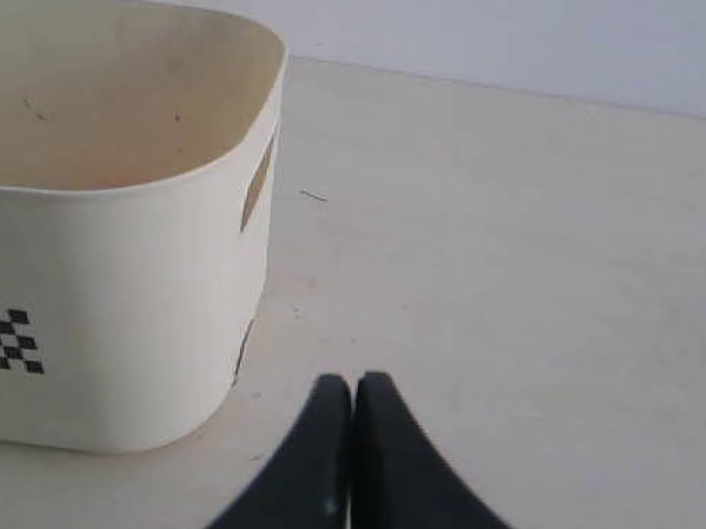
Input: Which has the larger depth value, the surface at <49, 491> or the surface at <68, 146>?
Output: The surface at <68, 146>
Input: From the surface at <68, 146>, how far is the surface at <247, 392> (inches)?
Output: 7.0 inches
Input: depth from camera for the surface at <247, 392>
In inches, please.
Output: 13.2 inches
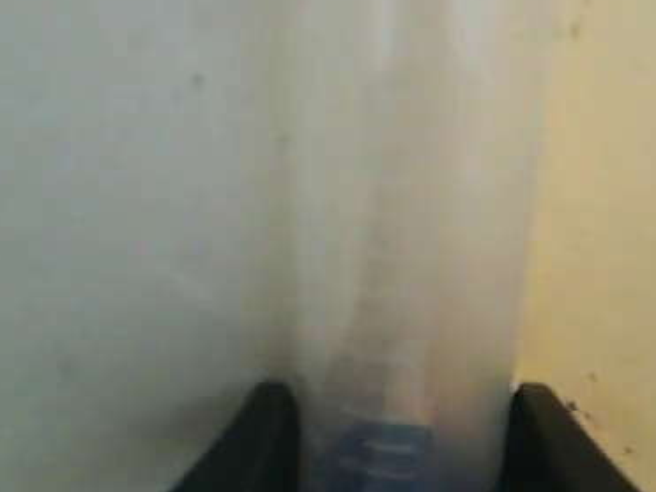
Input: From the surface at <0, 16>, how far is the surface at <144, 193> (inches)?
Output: 0.9 inches
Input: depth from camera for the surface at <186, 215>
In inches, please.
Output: 4.2 inches
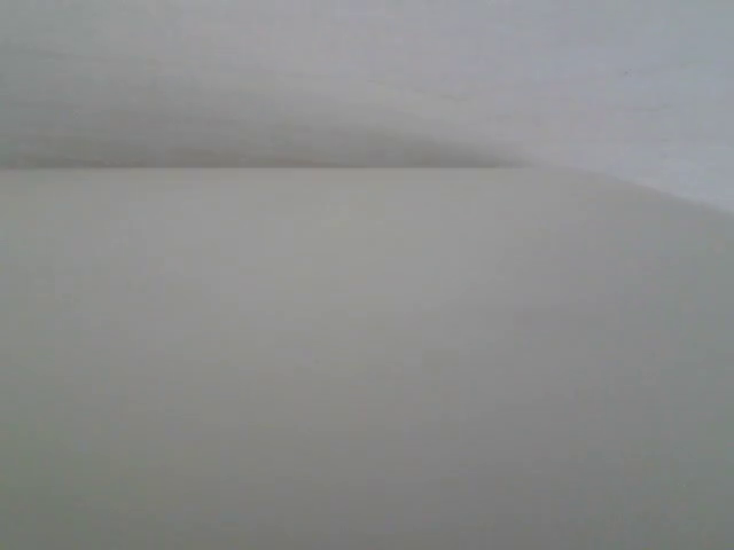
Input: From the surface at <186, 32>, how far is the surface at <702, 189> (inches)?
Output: 4.8 inches
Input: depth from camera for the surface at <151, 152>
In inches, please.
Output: 5.2 inches
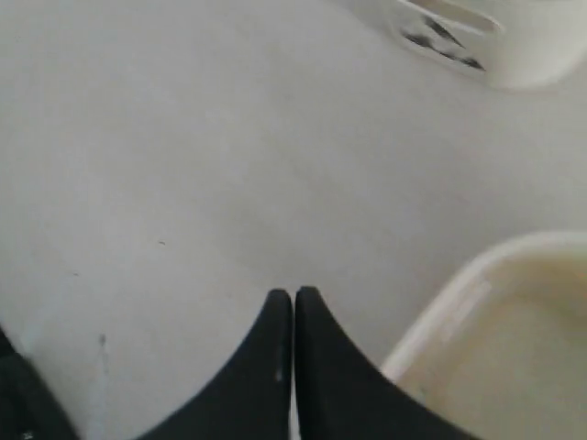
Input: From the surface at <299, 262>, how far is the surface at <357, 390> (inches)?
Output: 11.6 inches
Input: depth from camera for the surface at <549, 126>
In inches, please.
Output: 12.7 inches
